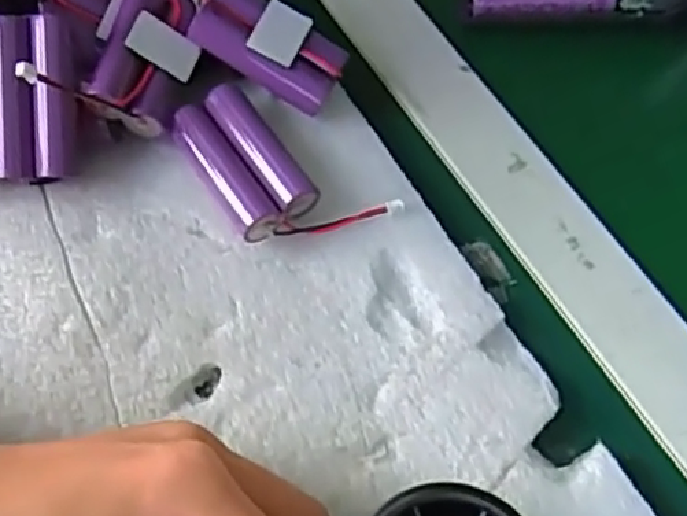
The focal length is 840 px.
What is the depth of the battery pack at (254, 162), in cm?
35.0
